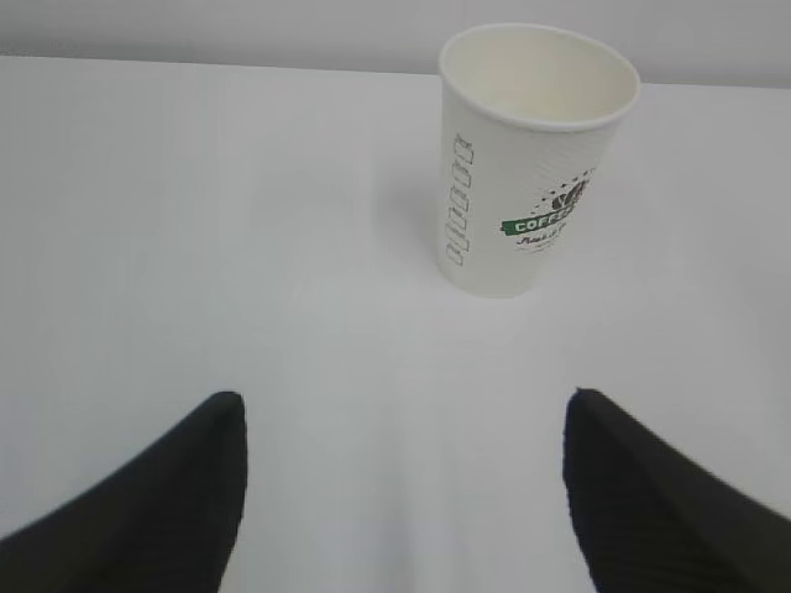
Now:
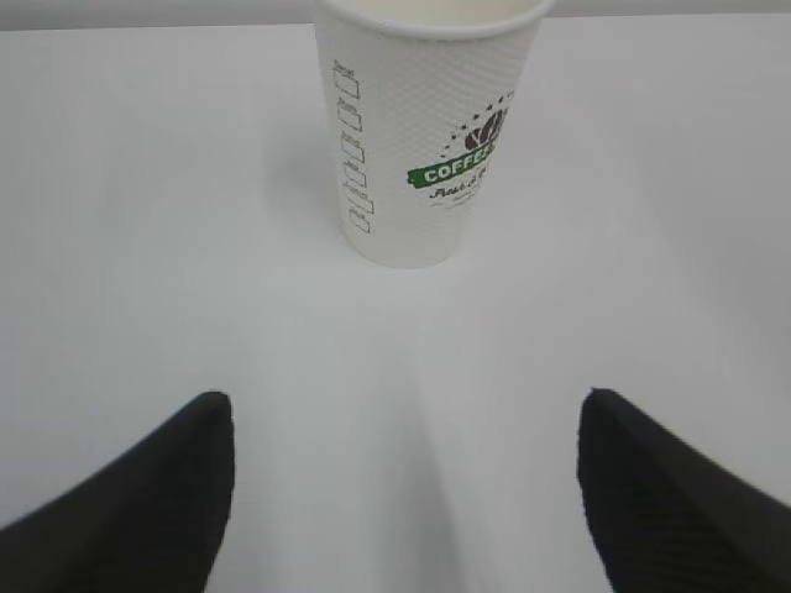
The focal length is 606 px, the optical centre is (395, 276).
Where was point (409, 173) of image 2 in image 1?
[503, 223]
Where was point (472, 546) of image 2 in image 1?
[526, 525]
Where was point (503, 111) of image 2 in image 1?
[586, 181]
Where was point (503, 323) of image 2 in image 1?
[566, 352]
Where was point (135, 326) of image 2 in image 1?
[272, 320]
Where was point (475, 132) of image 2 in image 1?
[561, 197]
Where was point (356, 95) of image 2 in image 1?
[470, 161]
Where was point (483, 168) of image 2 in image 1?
[563, 224]
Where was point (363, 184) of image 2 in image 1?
[463, 227]
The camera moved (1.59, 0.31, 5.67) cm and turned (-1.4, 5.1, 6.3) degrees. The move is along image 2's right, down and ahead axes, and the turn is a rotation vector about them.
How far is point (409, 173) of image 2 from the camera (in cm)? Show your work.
Same point in image 1: (503, 223)
Lens distortion: small
Without the rotation = (503, 223) rotated by (1.4, -5.1, -6.3) degrees = (441, 200)
Parallax in x = 441 - 409 = 32 px
Pixels from centre = 441 - 395 = 46 px
Depth = (focal length * move right - pixels from centre * move ahead) / parallax = (606 * 1.59 - 46 * 5.67) / 32 = (963.54 - 260.82) / 32 = 702.72 / 32 = 22.0 cm
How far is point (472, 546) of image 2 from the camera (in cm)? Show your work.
Same point in image 1: (526, 525)
Lens distortion: small
Without the rotation = (526, 525) rotated by (1.4, -5.1, -6.3) degrees = (494, 491)
Parallax in y = 491 - 546 = -55 px
Pixels from centre = 491 - 276 = 215 px
Depth = (focal length * move down - pixels from centre * move ahead) / parallax = (606 * 0.31 - 215 * 5.67) / (-55) = (187.86 - 1219.05) / (-55) = -1031.19 / (-55) = 18.7 cm
